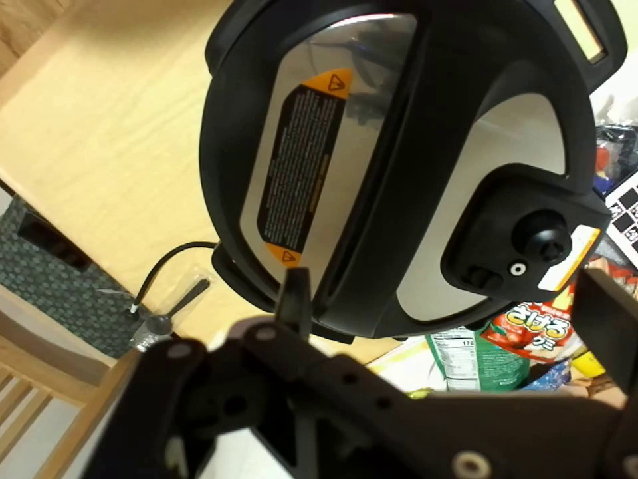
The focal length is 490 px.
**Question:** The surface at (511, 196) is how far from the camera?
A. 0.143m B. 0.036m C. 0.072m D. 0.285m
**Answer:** D

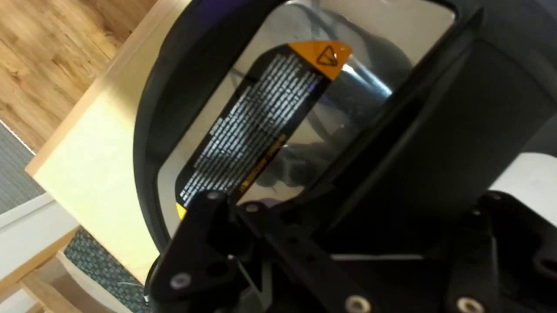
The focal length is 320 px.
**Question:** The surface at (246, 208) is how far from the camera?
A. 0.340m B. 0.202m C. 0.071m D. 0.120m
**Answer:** D

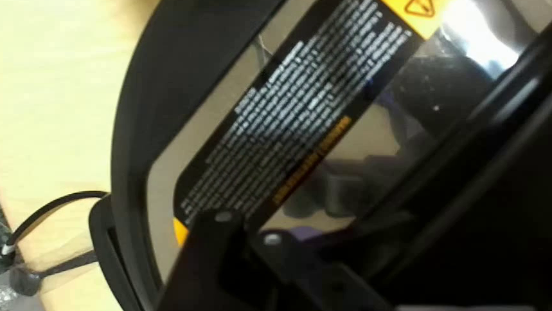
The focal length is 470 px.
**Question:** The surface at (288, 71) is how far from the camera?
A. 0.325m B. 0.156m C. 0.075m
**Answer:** B

